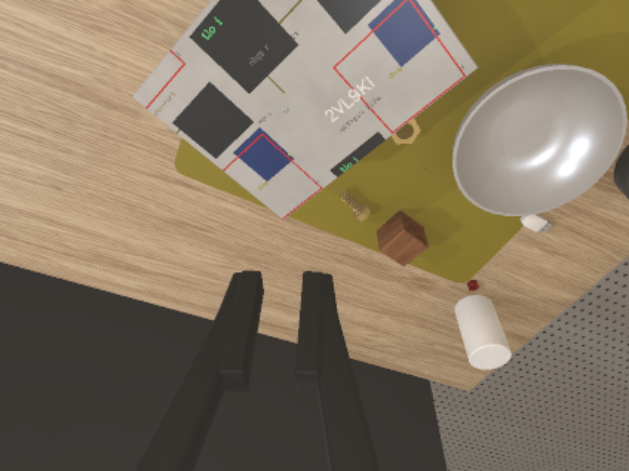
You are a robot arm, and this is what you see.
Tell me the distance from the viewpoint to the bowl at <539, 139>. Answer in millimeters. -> I'd estimate 400 mm.
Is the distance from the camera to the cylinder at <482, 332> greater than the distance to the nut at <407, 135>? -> yes
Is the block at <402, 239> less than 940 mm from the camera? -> yes
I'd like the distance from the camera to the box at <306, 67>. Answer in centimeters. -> Looks like 28.7 cm.
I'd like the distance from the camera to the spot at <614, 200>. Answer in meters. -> Maybe 0.445 m.
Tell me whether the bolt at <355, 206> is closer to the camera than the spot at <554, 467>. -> yes
